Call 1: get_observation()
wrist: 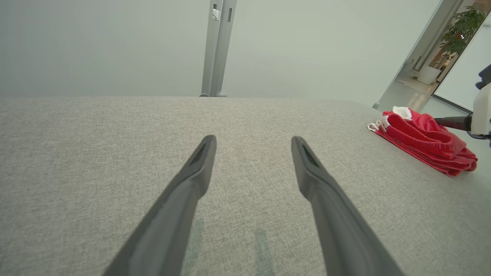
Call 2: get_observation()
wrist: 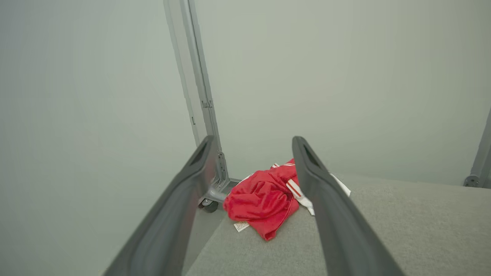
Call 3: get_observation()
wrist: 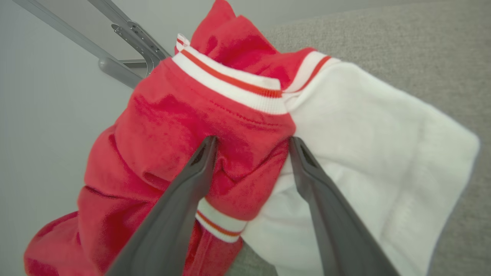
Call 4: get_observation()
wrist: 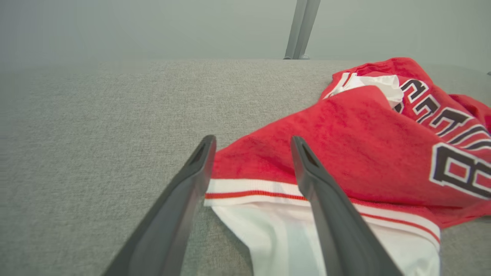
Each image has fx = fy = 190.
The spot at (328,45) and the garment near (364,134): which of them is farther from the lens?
the spot at (328,45)
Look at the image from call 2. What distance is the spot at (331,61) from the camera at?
approx. 620 mm
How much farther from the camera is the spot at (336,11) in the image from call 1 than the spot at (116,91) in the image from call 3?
146 mm
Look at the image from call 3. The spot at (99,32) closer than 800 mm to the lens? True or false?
true
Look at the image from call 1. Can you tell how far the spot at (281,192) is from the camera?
approx. 177 mm
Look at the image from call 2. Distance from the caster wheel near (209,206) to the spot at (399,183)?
approx. 769 mm
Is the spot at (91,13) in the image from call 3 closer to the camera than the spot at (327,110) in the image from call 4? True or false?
false
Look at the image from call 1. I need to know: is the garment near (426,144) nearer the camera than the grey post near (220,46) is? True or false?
true
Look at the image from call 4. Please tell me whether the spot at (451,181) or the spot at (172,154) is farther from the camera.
the spot at (172,154)
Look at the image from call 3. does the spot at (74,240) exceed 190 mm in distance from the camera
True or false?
false
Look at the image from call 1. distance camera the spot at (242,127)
approx. 260 mm
